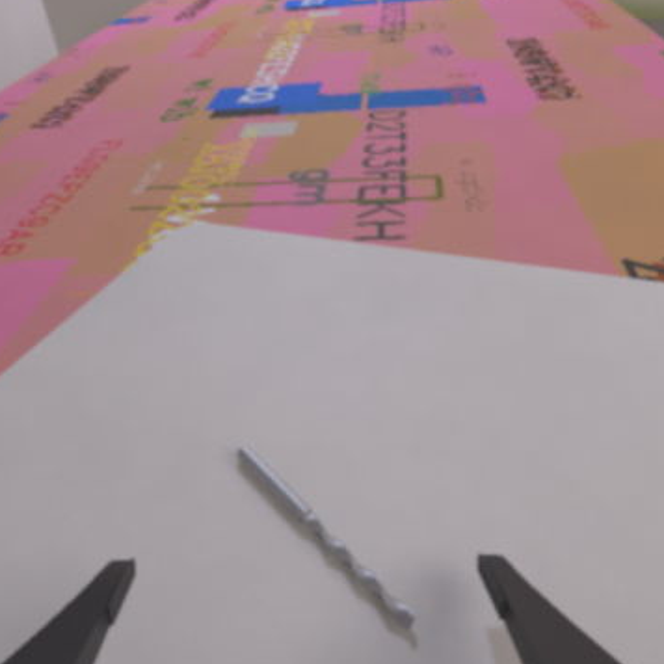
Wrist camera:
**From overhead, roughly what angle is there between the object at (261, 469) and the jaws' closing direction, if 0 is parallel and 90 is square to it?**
~52 deg

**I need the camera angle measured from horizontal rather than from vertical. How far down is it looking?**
~37 deg

